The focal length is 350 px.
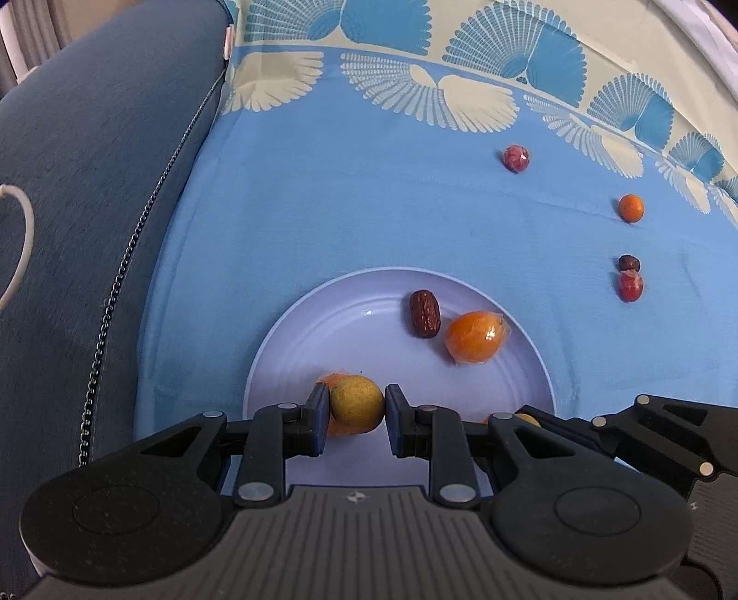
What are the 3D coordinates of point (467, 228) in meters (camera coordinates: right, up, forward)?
(0.097, 0.072, 0.294)

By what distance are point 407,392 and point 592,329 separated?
0.187 meters

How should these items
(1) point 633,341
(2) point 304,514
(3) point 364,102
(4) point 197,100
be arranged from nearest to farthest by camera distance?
(2) point 304,514, (1) point 633,341, (4) point 197,100, (3) point 364,102

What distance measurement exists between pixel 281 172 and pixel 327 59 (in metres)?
0.237

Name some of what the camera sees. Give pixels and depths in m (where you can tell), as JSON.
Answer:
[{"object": "dark metal chain", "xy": [134, 240]}, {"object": "plate", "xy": [295, 333], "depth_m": 0.210}, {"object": "wrapped orange", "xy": [475, 343], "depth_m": 0.205}, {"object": "light blue cloth", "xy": [351, 222], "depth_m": 0.282}]

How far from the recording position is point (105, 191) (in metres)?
0.164

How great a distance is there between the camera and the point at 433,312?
8.88 inches

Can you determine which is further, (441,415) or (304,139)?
(304,139)

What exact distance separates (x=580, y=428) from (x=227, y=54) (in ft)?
1.710

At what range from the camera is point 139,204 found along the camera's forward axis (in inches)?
8.20

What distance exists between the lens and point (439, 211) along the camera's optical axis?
11.84 inches

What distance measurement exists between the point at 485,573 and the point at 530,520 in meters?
0.015

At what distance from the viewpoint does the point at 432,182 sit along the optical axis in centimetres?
31.8

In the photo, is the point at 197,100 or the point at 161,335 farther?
the point at 197,100

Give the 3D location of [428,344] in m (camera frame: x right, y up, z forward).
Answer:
(0.047, -0.024, 0.229)

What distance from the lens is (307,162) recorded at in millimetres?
312

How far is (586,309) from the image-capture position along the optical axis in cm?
26.6

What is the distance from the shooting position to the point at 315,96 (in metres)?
0.374
